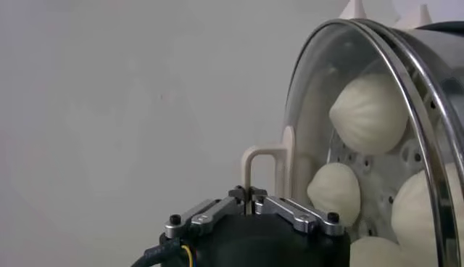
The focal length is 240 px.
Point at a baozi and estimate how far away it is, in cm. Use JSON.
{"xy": [367, 113], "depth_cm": 20.9}
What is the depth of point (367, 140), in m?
0.22
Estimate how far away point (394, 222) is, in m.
0.15
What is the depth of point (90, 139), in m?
0.50
